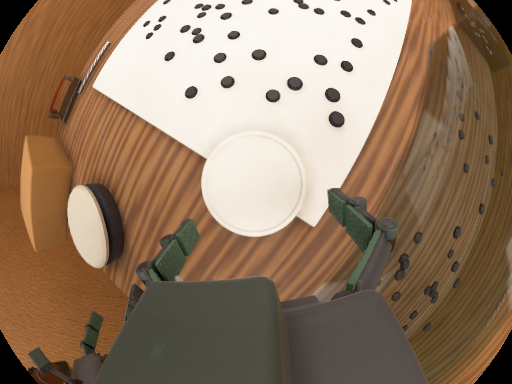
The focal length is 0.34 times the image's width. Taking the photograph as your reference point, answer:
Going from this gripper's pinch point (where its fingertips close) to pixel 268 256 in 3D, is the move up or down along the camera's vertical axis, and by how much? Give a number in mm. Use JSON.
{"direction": "down", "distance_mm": 70}

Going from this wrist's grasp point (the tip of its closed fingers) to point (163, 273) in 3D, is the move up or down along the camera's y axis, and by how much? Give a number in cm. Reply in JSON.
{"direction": "down", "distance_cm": 3.7}

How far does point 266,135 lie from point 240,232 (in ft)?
0.37

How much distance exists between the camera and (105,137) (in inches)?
10.27

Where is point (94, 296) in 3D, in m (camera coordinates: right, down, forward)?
(-1.085, 0.702, 0.660)

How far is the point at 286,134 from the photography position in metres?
0.22

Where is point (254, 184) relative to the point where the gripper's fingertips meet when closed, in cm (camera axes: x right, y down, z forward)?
(-0.6, -3.2, 2.2)

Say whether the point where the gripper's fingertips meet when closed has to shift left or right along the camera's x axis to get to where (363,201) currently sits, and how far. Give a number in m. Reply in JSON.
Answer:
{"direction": "right", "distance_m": 0.079}

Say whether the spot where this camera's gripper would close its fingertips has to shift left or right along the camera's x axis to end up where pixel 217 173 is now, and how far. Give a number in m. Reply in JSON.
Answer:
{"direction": "left", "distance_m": 0.048}

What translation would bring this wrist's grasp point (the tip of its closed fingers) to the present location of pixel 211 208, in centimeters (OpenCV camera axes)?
(-5.6, -0.4, 2.8)

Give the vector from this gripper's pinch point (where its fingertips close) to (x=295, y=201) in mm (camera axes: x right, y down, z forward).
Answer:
(40, -13, 19)

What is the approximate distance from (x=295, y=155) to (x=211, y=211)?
114 millimetres

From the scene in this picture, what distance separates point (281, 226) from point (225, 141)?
0.375 feet

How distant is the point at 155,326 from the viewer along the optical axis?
2.1 centimetres

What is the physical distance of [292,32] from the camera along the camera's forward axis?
197mm

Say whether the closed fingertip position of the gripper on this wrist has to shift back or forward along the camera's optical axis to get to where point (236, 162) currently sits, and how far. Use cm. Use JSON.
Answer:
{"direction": "forward", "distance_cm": 2.2}

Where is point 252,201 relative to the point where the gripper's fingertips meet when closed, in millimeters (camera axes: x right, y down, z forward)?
(-8, -13, 24)

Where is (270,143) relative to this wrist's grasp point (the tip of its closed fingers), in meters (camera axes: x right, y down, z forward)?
(0.012, -0.077, 0.016)

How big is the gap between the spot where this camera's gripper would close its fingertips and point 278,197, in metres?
0.03

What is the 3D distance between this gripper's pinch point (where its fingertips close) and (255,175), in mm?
47
